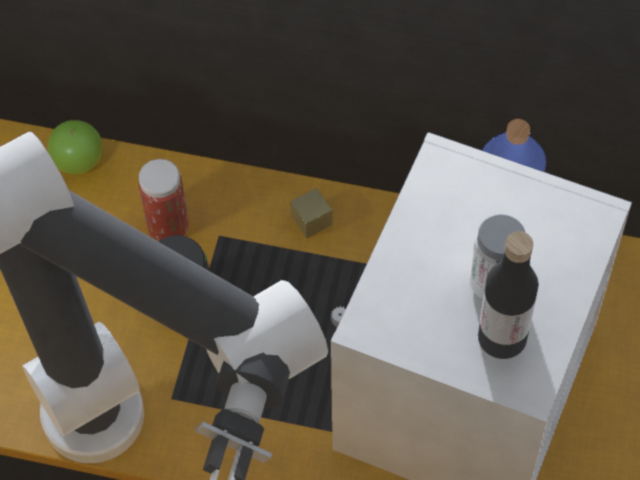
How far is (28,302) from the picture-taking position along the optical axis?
6.725ft

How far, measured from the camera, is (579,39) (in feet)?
8.410

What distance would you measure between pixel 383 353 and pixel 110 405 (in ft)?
1.381

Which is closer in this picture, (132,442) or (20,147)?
(20,147)

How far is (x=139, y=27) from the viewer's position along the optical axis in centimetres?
279.9

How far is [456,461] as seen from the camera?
2.191 metres

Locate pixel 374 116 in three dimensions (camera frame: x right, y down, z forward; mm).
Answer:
(93, -211, 2872)

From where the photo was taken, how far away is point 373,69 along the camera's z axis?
2.753 meters

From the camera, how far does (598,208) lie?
2123 millimetres

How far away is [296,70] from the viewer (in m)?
2.805

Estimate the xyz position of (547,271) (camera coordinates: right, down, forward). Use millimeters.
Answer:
(281, 39, 2080)

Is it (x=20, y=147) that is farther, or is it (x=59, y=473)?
(x=59, y=473)

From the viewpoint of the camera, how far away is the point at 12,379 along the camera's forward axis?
2394 mm

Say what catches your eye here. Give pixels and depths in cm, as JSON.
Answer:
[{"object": "jar", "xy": [163, 199], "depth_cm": 239.0}, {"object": "block", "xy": [311, 213], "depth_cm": 246.9}]

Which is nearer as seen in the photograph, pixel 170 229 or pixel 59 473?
pixel 170 229

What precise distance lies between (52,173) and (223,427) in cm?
35.6

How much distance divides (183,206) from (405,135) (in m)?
0.589

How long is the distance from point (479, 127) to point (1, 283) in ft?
2.809
